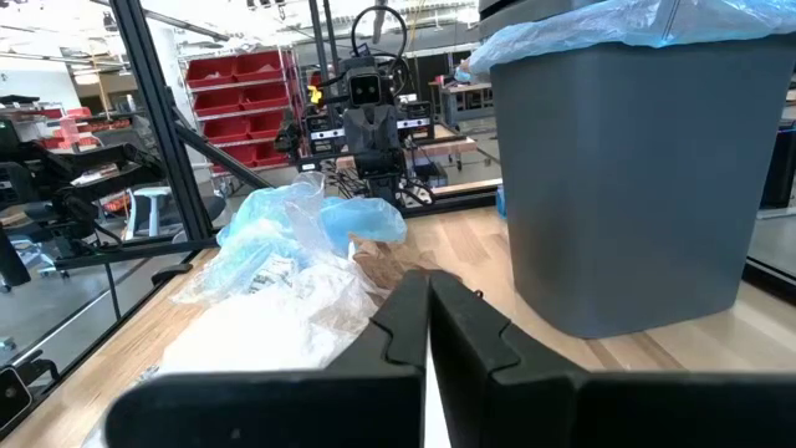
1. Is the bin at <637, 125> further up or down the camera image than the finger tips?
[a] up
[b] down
a
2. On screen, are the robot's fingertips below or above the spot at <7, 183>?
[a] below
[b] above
a
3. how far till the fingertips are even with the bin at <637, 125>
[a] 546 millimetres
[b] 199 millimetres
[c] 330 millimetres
b
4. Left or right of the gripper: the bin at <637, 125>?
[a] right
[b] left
a
